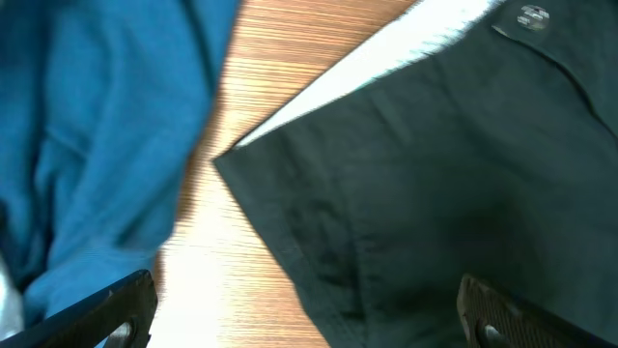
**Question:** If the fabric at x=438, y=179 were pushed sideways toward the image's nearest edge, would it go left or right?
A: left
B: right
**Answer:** B: right

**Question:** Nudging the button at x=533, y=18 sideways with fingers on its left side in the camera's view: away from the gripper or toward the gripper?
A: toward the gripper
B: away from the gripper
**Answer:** B: away from the gripper

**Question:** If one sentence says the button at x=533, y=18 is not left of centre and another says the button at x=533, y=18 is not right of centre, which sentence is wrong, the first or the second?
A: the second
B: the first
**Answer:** A: the second

